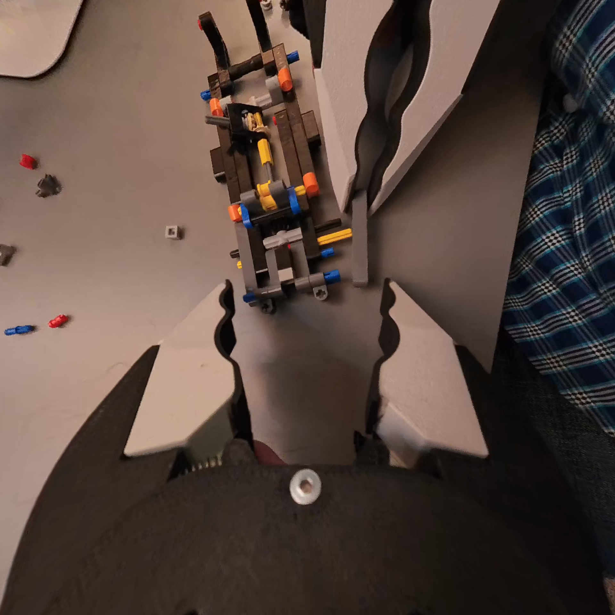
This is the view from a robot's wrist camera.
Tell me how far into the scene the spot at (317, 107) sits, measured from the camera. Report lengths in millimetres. 173 millimetres
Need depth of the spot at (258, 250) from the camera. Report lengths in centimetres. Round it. 15 centimetres
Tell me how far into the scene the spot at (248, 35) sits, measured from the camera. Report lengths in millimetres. 188 millimetres
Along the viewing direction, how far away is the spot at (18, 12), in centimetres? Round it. 22 centimetres
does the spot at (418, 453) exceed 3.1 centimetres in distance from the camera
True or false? True
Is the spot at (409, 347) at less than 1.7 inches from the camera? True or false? False
